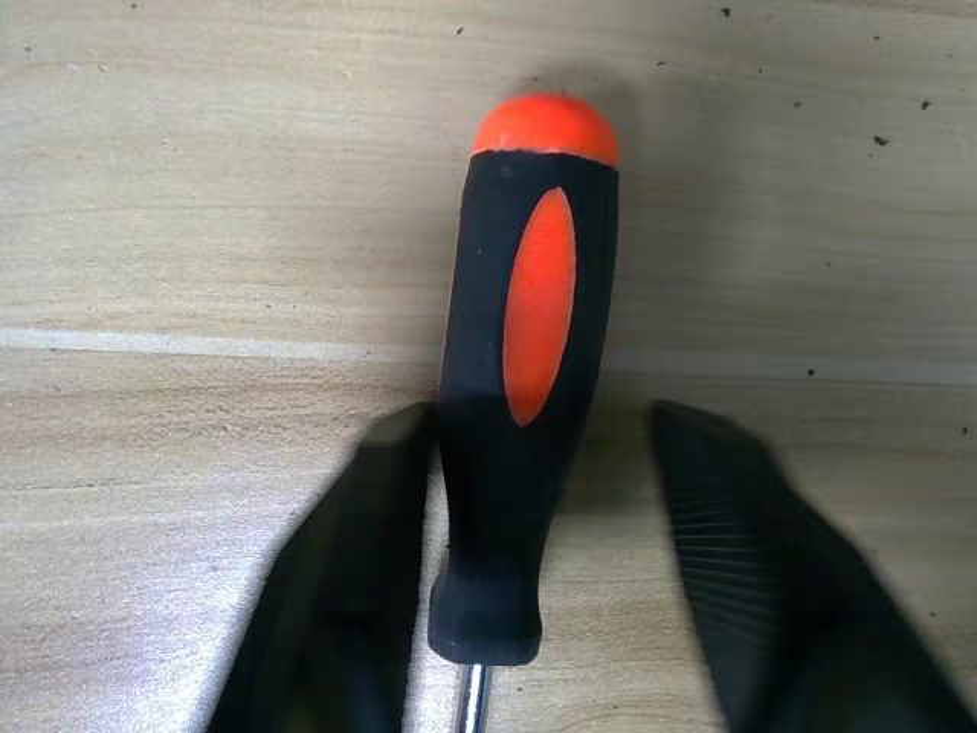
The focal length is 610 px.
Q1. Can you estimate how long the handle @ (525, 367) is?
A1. 3.5 inches end to end.

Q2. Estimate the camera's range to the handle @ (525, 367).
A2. Estimated at 3.6 inches.

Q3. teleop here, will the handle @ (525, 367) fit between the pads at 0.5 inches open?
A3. No.

